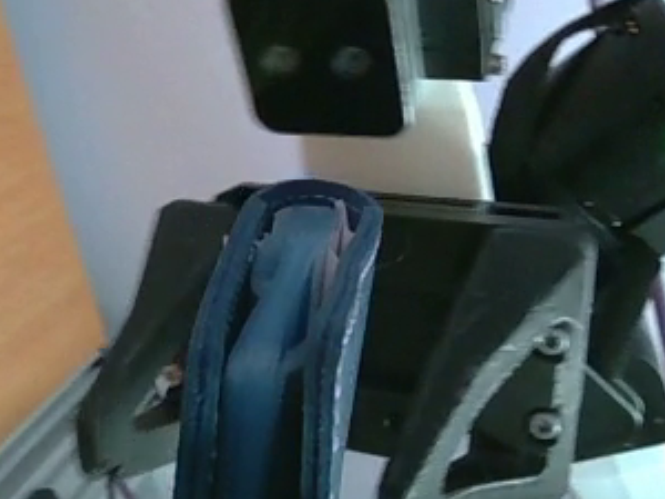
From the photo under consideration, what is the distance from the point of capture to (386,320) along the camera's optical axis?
0.743 feet

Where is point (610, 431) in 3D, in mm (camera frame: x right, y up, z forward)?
(102, -67, 321)

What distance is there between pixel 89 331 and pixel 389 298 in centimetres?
55.7

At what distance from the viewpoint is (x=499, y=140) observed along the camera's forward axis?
0.289 metres

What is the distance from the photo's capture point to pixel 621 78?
0.875ft

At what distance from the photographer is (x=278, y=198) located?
11.6cm

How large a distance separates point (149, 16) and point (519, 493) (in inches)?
23.49

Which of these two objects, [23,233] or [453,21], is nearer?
[453,21]

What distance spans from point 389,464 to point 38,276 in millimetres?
567

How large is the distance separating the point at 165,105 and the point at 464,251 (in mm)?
556

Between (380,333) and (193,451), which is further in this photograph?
(380,333)

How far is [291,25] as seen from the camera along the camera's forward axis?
8.00 inches

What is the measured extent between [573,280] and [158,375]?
9.2 cm

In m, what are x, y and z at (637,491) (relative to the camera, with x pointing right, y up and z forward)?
(0.132, -0.105, 0.376)

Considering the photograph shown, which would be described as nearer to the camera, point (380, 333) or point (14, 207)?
point (380, 333)

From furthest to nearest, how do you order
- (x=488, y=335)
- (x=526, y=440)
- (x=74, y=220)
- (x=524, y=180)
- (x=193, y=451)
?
1. (x=74, y=220)
2. (x=524, y=180)
3. (x=526, y=440)
4. (x=488, y=335)
5. (x=193, y=451)

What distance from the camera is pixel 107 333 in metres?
0.784

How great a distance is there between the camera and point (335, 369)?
9.2cm

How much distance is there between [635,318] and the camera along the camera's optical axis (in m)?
0.306

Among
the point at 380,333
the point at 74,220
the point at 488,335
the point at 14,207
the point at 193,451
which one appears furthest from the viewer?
the point at 74,220

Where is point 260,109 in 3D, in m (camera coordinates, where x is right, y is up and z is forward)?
(-0.018, 0.035, 0.222)

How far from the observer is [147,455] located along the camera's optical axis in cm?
18.6
